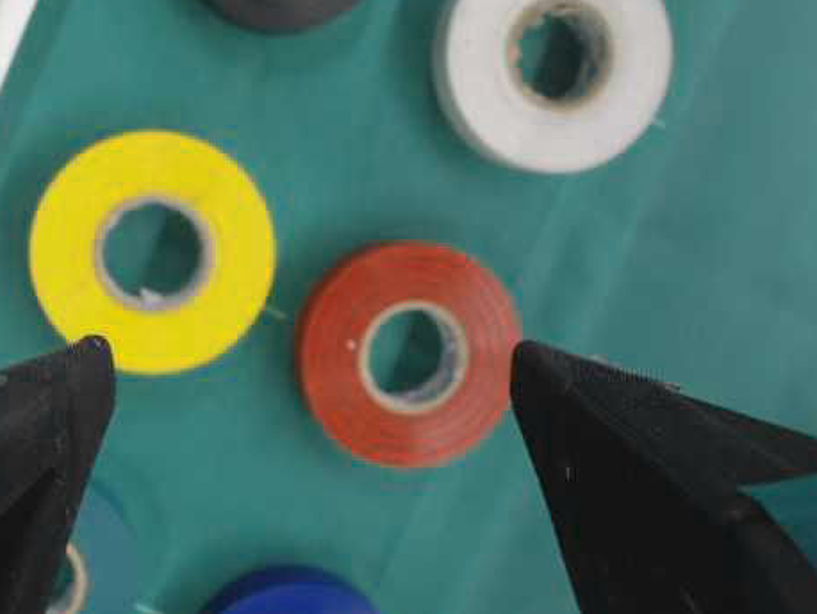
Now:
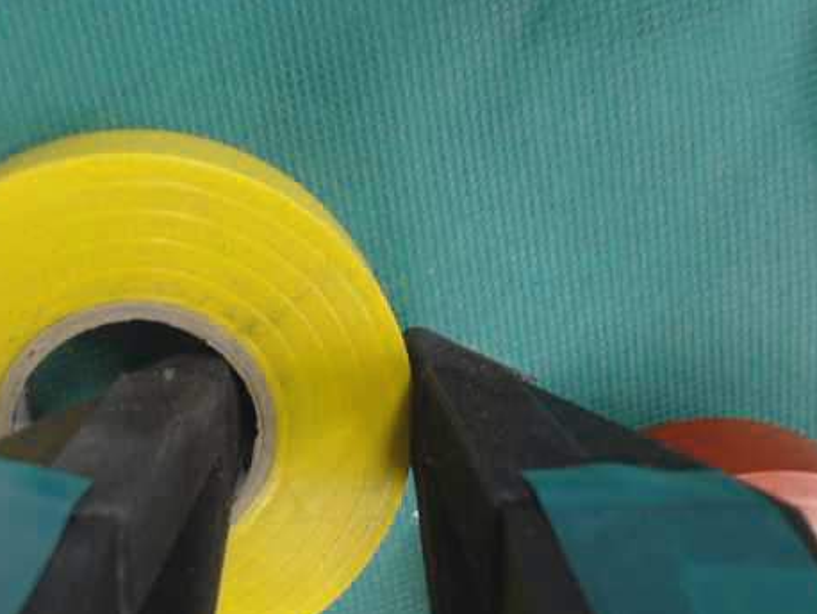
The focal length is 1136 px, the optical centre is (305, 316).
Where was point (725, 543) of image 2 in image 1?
on the gripper
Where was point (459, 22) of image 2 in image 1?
[232, 89]
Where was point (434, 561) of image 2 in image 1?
on the gripper
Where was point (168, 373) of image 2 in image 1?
on the gripper
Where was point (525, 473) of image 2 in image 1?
on the gripper
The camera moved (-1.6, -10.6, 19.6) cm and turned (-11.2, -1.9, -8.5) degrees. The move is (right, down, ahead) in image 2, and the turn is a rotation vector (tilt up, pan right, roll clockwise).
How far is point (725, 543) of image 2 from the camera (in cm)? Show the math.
Match in image 1: it moves with the camera, so can't triangulate
Depth by eye ≈ 8.2 cm
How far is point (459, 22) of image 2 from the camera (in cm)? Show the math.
Match in image 1: (232, 89)
Lens distortion: small
With the camera's turn undone = (232, 89) rotated by (11.2, 1.9, 8.5) degrees = (320, -160)
Shift in y = -160 − 22 = -182 px
Pixels from centre = -160 − 316 = -476 px
Depth = (focal length × move down − pixels from centre × move ahead) ÷ shift = (1136 × (-10.6) − (-476) × 19.6) ÷ (-182) = (-12041.6 − (-9329.6)) ÷ (-182) = -2712 ÷ (-182) = 14.9 cm
